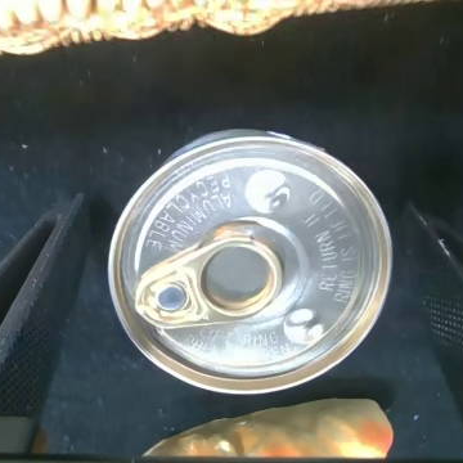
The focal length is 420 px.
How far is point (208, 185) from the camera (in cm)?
9.6
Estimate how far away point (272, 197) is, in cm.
9.6
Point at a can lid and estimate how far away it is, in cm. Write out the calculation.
Location: (251, 278)
Endpoints: (154, 361), (346, 169)
Size in pixels = sqrt((346 - 154)^2 + (361 - 169)^2) = 272 px
True size ≈ 6.6 cm
Distance = focal length * true size / size in pixels = 420 * 6.6 / 272 = 10.2 cm
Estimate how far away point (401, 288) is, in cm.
13.7
